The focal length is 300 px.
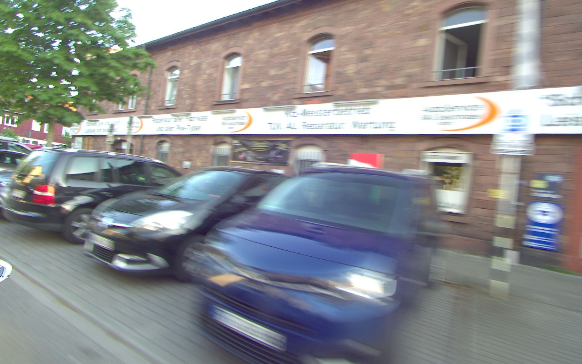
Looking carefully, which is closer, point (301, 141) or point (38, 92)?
point (38, 92)

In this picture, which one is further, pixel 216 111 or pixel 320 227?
pixel 216 111

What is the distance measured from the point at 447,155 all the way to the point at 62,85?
1103cm

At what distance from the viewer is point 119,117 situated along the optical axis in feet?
59.9

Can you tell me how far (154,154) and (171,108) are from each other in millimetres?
2552

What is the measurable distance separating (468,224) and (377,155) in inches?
118

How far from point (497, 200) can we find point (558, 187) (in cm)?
119

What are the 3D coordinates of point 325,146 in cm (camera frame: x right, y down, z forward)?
(111, -142, 1014)

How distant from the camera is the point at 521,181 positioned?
7.06 m

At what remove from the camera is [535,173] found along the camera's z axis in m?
7.01

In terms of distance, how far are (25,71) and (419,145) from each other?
11467 millimetres

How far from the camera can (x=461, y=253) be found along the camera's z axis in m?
7.68

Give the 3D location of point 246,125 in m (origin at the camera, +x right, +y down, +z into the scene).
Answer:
(-1.85, -2.51, 11.99)

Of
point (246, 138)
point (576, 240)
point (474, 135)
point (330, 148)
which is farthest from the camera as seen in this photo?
point (246, 138)

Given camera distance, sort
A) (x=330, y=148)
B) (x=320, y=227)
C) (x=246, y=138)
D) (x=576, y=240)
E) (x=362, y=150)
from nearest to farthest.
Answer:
(x=320, y=227)
(x=576, y=240)
(x=362, y=150)
(x=330, y=148)
(x=246, y=138)

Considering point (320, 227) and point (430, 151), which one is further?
point (430, 151)

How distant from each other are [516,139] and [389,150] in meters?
4.19

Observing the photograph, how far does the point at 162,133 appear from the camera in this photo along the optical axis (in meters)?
15.3

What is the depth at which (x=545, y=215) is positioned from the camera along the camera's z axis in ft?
22.4

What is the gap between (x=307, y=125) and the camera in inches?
408

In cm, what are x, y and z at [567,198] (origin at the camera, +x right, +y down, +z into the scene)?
(614, 18, 667)

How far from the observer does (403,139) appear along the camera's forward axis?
8698 millimetres

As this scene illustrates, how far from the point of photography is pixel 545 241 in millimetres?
6818
